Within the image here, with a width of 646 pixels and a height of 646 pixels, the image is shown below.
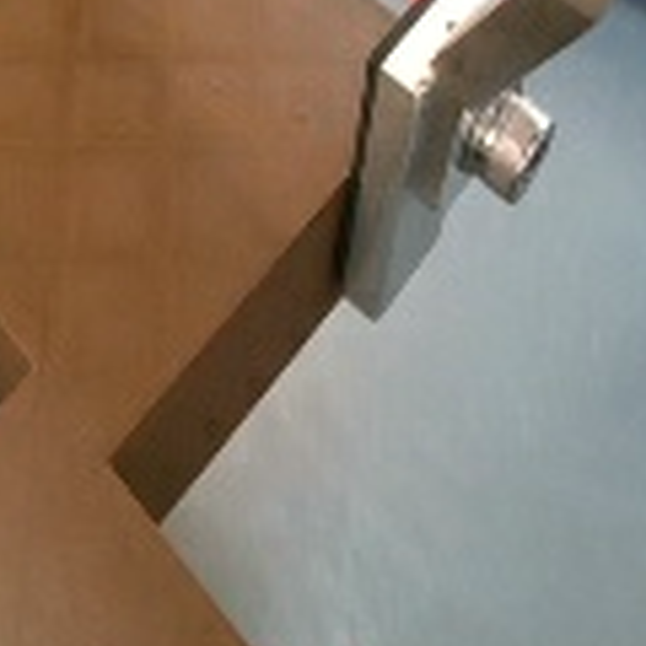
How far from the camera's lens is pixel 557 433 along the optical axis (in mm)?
249

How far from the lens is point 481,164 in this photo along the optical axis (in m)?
0.122

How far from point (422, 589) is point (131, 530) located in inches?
5.18

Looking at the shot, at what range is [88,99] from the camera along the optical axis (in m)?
0.128

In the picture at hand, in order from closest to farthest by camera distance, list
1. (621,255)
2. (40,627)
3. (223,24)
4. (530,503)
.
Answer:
1. (40,627)
2. (223,24)
3. (530,503)
4. (621,255)

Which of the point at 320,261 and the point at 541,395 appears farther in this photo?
the point at 541,395

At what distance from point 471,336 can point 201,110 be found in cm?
14.6

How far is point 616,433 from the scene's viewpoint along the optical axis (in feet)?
0.831

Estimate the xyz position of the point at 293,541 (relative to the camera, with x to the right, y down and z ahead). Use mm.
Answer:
(-8, 42, 218)

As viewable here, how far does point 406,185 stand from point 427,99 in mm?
12

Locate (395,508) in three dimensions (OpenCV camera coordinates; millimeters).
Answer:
(18, 37, 228)

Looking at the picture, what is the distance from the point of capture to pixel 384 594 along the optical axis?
217 millimetres

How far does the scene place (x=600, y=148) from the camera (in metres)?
0.307

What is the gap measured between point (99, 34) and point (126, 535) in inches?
2.60

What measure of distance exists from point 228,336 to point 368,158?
0.091ft

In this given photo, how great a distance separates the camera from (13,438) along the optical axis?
4.07 inches

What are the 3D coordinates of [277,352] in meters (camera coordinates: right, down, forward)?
(-0.008, 0.003, 0.135)

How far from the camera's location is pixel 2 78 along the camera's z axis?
128mm

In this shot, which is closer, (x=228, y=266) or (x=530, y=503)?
(x=228, y=266)

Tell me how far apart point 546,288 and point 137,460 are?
0.188 meters

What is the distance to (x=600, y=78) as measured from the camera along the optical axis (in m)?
0.325

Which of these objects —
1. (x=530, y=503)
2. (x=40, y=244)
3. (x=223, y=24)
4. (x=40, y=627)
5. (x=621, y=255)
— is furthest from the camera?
(x=621, y=255)

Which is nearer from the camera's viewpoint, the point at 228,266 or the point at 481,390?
the point at 228,266
